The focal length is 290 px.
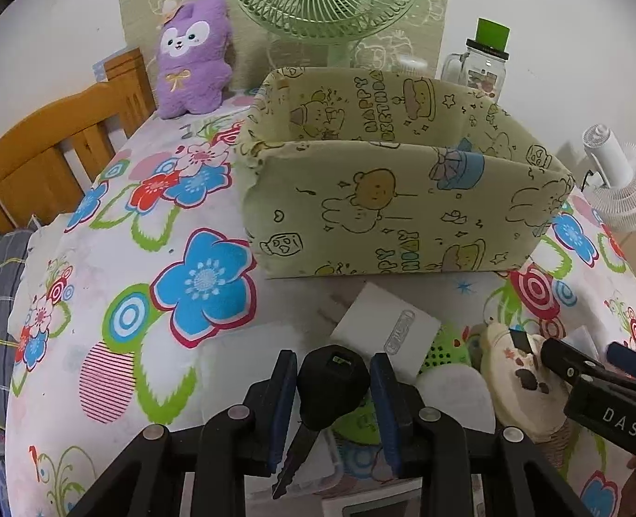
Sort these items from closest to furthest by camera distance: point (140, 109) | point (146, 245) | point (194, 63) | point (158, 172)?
point (146, 245), point (158, 172), point (194, 63), point (140, 109)

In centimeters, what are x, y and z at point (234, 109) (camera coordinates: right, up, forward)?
(-13.0, 23.2, 38.8)

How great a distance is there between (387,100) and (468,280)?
0.562ft

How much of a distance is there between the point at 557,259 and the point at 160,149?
0.48 m

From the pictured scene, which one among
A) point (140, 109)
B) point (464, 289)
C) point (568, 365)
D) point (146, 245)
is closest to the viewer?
point (568, 365)

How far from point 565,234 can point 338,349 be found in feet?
0.96

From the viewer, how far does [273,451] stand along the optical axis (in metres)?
0.06

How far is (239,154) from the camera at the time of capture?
0.11m

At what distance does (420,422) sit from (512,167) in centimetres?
12.5

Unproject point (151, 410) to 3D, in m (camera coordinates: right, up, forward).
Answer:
(-0.102, -0.088, 0.133)

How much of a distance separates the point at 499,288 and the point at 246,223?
18.2cm

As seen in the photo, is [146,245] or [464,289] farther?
[146,245]

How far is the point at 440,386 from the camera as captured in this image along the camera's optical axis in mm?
118

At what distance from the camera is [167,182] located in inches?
10.66

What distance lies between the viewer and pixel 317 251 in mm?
164

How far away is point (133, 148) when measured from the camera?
1.119ft

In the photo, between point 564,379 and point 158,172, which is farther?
point 158,172

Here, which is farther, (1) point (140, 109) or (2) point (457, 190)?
(1) point (140, 109)

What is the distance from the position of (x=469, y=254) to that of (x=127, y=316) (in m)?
0.24

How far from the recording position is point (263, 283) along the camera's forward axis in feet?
0.62

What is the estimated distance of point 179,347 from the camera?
0.522 ft

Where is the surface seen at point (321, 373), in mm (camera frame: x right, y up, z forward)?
(1, -44, 104)

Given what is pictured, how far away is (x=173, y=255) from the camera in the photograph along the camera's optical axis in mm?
206
